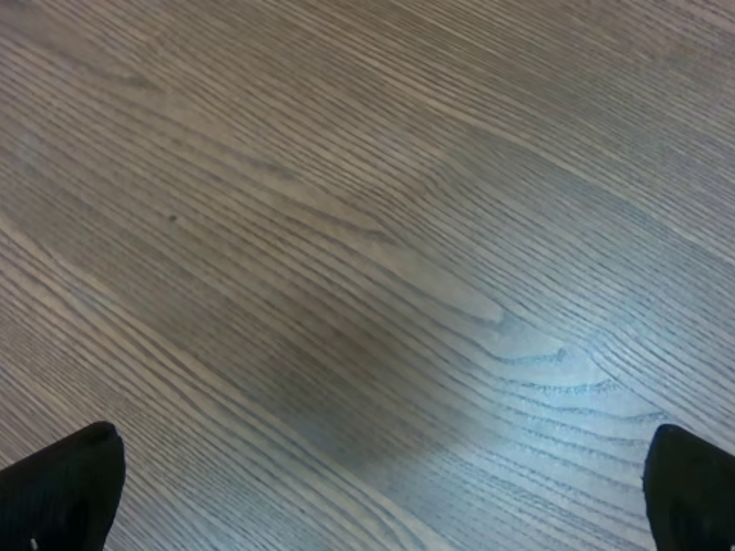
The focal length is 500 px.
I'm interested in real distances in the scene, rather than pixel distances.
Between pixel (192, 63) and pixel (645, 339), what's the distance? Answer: 315 millimetres
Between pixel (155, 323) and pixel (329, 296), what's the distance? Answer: 106 millimetres
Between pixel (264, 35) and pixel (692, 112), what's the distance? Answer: 259 millimetres
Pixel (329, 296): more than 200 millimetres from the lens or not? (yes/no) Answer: yes
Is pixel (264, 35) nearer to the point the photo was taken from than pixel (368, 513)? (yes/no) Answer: no
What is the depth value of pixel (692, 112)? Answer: 279 millimetres
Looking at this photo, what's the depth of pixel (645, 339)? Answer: 267 millimetres
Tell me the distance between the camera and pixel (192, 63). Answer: 314 millimetres
